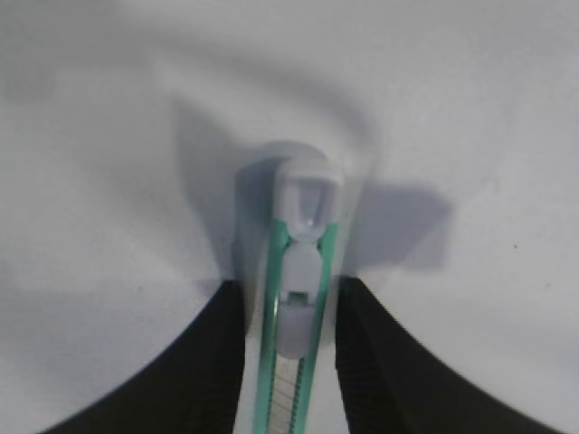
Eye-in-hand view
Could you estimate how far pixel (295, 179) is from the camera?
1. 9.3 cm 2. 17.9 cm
1
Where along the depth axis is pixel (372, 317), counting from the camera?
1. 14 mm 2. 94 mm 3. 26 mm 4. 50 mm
2
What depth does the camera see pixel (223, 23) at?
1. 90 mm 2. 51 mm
1
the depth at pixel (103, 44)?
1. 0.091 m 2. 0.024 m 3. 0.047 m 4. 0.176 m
1
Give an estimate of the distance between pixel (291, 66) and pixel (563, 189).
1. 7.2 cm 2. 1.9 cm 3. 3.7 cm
1
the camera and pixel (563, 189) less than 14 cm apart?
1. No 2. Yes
2
